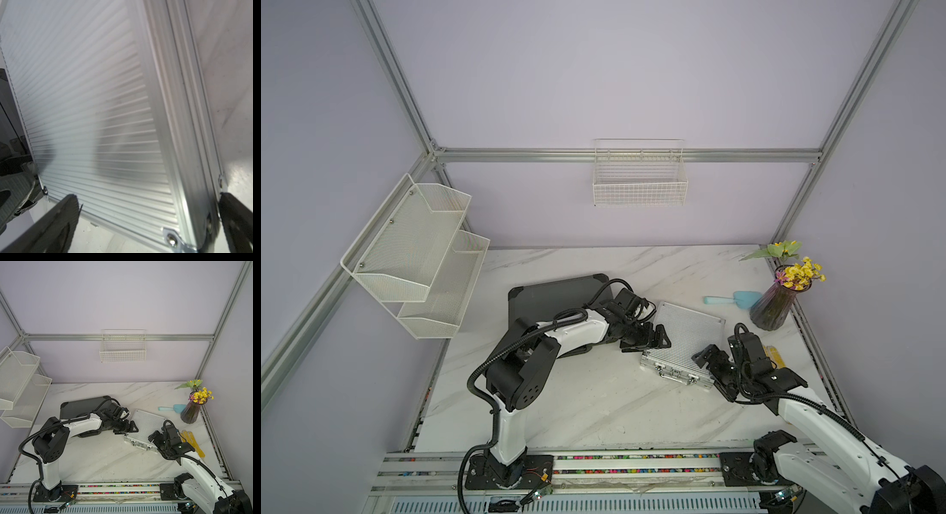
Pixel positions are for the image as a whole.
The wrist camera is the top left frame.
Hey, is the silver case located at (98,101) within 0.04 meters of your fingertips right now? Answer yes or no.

No.

